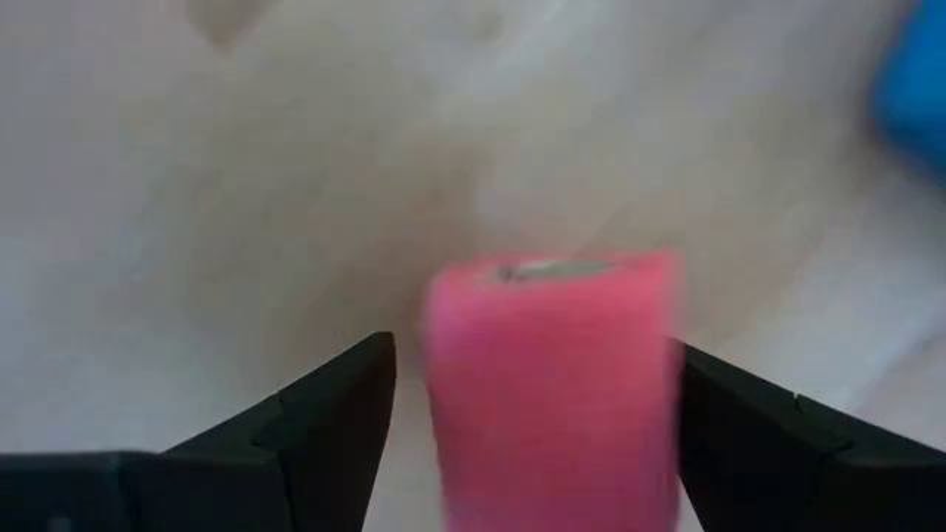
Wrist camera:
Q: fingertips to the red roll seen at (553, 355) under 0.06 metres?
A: yes
